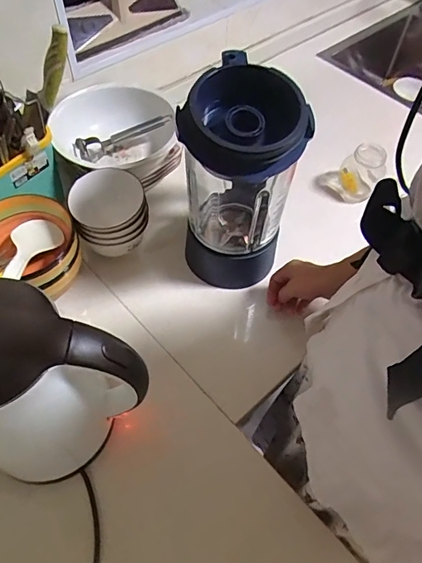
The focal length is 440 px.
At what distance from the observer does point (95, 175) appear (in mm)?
681

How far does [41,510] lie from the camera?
51.4cm

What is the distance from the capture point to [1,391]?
36.0 centimetres

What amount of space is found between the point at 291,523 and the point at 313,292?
0.292 m

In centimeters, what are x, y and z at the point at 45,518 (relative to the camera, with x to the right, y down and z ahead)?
(-19.2, 27.5, 51.0)

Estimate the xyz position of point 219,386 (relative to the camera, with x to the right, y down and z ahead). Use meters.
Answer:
(0.012, 0.149, 0.624)

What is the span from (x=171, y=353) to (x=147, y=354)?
35mm

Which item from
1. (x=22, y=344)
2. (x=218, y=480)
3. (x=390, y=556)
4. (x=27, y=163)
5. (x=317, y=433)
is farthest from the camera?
(x=27, y=163)

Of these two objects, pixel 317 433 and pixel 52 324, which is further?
pixel 317 433

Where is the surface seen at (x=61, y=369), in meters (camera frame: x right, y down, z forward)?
(-0.131, 0.077, 0.386)

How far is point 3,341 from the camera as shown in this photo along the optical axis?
37.8cm

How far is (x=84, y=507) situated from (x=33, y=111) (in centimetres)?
58.5

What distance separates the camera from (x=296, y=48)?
3.632 ft

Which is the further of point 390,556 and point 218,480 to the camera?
point 218,480

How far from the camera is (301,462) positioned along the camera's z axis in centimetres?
64.0

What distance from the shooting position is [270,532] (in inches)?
21.25

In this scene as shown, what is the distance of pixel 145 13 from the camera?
2.727ft

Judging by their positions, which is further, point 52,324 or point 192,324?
point 192,324

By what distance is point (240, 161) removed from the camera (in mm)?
490

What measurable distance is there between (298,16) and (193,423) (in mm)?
988

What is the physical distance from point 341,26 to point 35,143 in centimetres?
90.5

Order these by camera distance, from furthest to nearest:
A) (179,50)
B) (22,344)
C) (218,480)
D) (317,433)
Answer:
(179,50) → (218,480) → (317,433) → (22,344)

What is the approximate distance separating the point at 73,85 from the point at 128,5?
7.66 inches
